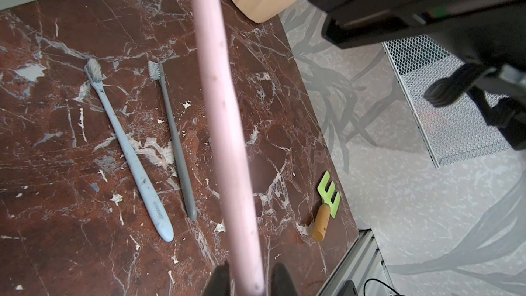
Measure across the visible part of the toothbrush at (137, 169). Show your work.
Physical size ≈ 18.3 cm
Endpoints: (88, 59), (170, 241)
Size in pixels = sqrt((170 - 88)^2 + (241 - 59)^2) = 200 px
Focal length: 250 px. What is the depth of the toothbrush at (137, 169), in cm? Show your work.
Distance = focal length * physical size / size in pixels = 250 * 18.3 / 200 = 22.9 cm
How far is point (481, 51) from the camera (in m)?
0.082
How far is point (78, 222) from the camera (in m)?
0.202
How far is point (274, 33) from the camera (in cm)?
62.9
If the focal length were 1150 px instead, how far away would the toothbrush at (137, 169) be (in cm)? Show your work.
Distance = focal length * physical size / size in pixels = 1150 * 18.3 / 200 = 105.2 cm
